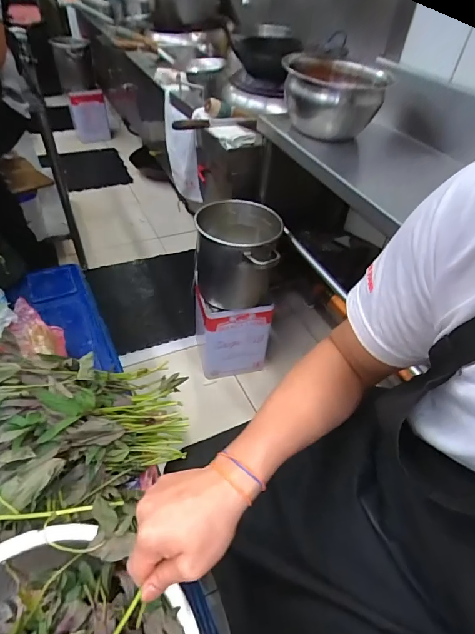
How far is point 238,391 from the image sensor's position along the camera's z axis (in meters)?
1.43

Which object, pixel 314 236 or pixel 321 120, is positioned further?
pixel 314 236

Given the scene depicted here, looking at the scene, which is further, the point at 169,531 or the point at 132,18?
the point at 132,18

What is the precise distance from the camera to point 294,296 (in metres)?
1.72

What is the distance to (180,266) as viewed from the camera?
75.49 inches

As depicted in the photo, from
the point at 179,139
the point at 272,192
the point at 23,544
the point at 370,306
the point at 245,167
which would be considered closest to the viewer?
the point at 370,306

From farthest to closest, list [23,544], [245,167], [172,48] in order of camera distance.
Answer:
[172,48] > [245,167] > [23,544]

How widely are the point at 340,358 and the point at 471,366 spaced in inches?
7.65

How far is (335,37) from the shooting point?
1.52 meters

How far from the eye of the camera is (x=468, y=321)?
0.918ft

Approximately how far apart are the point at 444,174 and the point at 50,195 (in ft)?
5.04

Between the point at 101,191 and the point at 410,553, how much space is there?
2.40 meters

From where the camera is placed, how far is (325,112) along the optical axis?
0.96m

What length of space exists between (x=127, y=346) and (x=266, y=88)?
1098mm

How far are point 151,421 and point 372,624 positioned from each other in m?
0.43

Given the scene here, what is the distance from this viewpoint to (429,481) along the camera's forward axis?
0.918 ft

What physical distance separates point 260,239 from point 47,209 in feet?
3.35

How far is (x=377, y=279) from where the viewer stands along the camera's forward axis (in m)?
0.38

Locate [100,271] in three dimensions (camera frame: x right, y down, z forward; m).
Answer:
(-0.649, -0.218, 1.783)

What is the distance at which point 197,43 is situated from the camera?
2.06 meters

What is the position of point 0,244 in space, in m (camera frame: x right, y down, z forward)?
(-0.623, -0.190, 0.988)

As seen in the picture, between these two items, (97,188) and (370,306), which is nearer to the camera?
(370,306)

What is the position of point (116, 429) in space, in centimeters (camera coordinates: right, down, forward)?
(-19.7, 18.2, 61.0)
